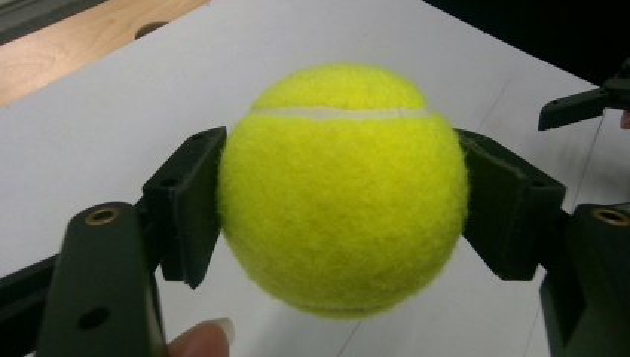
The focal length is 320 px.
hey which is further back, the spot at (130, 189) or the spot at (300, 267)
The spot at (130, 189)
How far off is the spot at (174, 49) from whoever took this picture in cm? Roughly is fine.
30 cm
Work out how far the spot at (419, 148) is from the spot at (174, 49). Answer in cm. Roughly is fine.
29 cm
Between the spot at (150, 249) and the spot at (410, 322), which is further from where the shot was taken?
The spot at (410, 322)
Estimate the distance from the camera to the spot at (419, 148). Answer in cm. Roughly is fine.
8 cm
